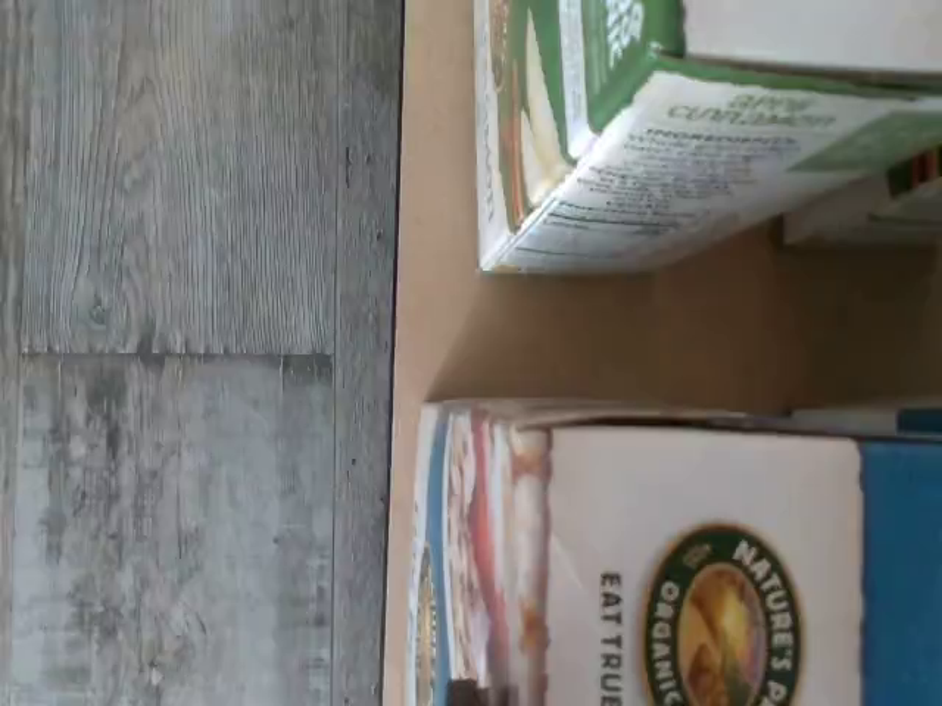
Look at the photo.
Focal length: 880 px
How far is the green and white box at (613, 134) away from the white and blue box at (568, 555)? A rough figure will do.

approximately 72 mm

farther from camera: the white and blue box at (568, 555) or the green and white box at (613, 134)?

the green and white box

